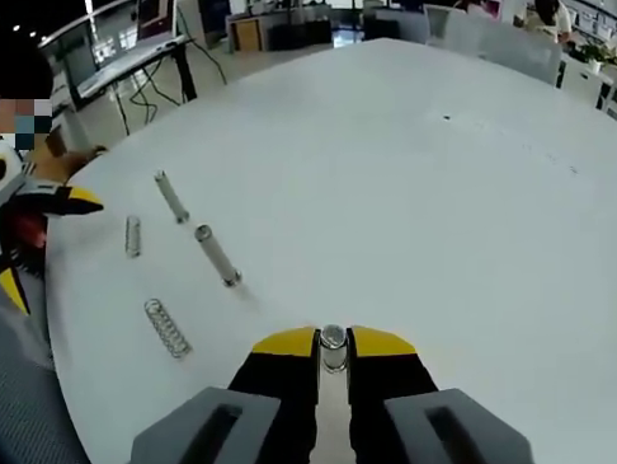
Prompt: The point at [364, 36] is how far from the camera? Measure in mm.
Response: Approximately 3452 millimetres.

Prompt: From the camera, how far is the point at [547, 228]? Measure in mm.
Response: About 193 millimetres.

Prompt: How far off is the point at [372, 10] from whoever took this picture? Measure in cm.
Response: The point at [372, 10] sits about 317.3 centimetres away.

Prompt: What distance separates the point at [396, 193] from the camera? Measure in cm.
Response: Roughly 25.0 centimetres from the viewpoint.

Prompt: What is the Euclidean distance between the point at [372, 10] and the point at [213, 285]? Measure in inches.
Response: Around 188.2 inches, point to point.

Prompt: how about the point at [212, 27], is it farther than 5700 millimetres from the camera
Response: no

